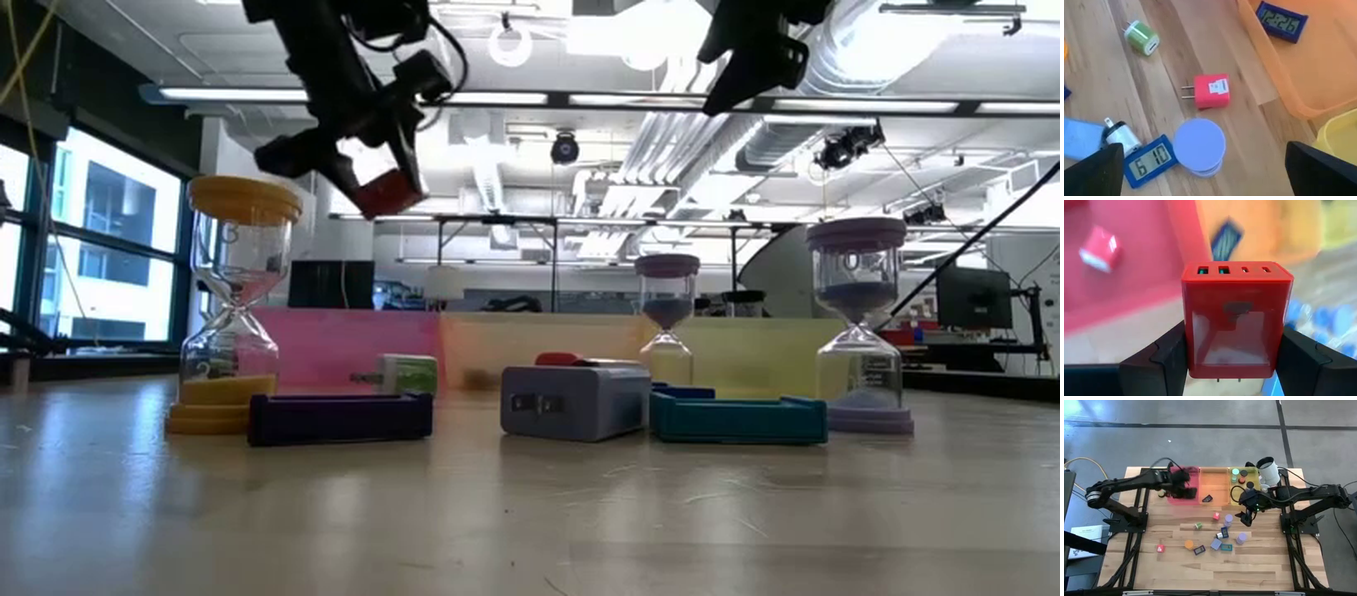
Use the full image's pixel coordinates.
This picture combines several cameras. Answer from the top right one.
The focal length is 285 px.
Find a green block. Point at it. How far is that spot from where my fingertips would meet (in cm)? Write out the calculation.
Where the fingertips would meet: at (1210, 152), depth ≈ 10.9 cm
Green block: at (1141, 38), depth ≈ 35.6 cm
Ahead = object depth − fingertip depth = 35.6 − 10.9 = 24.7 cm
Right of the fingertips ≈ -6.3 cm
Down from the fingertips ≈ -10.0 cm
Straight-line distance = √(ahead² + right² + down²) = √(24.7² + (-6.3)² + (-10.0)²) = 27.4 cm
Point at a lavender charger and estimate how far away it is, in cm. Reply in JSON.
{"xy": [1080, 139], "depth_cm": 32.6}
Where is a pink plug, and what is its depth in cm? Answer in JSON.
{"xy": [1210, 91], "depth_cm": 31.9}
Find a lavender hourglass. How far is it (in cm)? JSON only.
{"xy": [1199, 143], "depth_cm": 23.6}
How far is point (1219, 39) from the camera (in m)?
0.375
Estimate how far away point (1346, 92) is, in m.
0.332
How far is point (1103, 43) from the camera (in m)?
0.395
